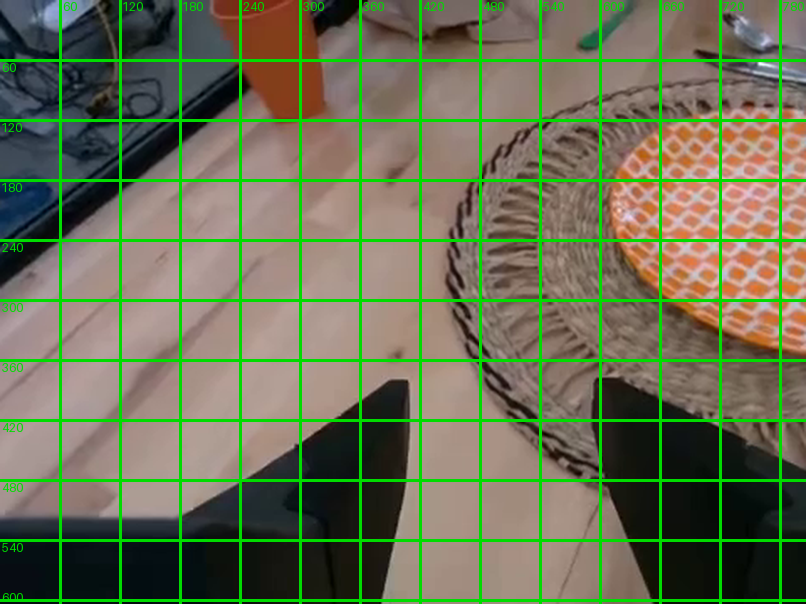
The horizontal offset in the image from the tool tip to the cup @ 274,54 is 16cm to the left.
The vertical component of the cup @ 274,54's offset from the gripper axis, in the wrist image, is 10cm up.
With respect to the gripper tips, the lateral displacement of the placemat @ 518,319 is 3cm to the right.
